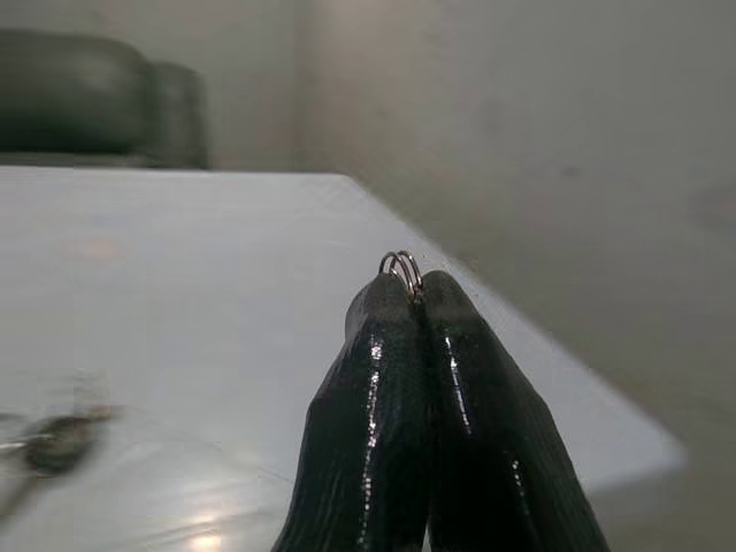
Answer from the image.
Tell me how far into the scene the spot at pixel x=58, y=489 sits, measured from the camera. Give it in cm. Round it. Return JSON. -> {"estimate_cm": 22}
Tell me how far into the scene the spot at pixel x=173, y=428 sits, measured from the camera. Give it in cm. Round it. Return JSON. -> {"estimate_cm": 26}
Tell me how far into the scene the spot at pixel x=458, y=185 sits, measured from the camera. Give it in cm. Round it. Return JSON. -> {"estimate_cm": 81}
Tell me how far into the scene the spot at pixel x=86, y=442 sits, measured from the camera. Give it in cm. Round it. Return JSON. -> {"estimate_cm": 24}
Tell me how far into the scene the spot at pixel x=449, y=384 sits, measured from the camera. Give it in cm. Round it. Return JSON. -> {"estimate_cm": 7}
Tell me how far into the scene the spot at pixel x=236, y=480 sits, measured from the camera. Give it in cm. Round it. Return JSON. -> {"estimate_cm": 24}
